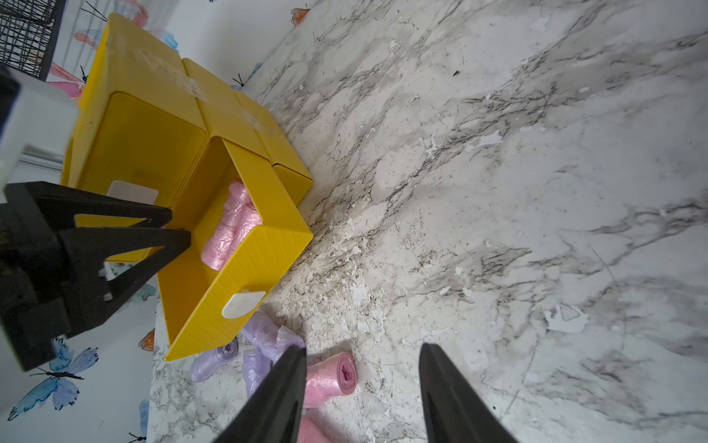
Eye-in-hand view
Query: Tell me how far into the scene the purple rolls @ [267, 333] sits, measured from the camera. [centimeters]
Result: approximately 32.9 cm
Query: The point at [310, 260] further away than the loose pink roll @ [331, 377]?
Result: yes
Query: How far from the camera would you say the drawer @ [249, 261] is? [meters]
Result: approximately 0.219 m
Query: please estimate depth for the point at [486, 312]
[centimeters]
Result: approximately 21.6 cm
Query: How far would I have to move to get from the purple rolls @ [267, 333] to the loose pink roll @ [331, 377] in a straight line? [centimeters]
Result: approximately 11.8 cm
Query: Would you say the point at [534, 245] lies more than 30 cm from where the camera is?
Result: no
